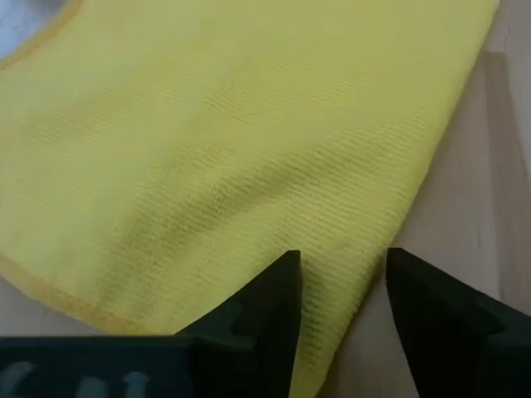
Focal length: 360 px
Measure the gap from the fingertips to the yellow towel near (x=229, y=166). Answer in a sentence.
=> Distance is 5.2 centimetres.
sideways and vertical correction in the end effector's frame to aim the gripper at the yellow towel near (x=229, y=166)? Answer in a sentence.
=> You'd move 3.8 centimetres left and 2.4 centimetres up.
